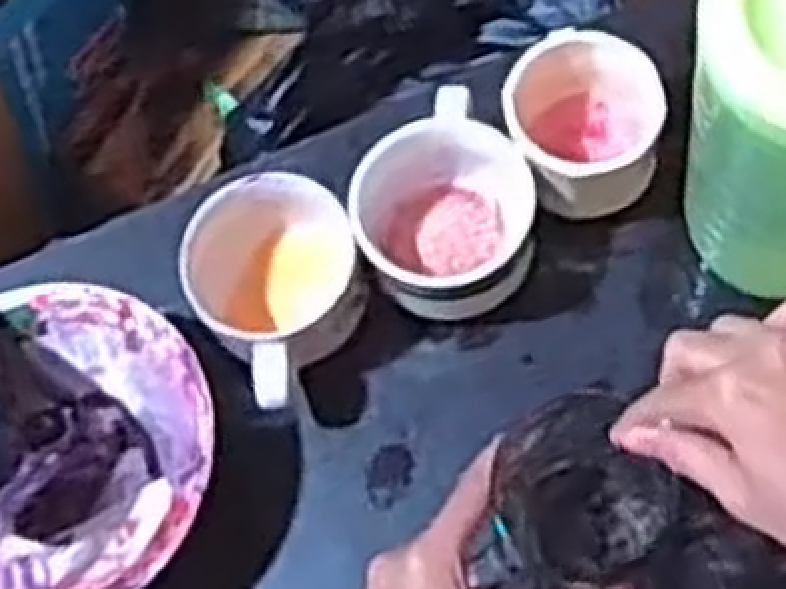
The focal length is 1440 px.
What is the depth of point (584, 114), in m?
0.689
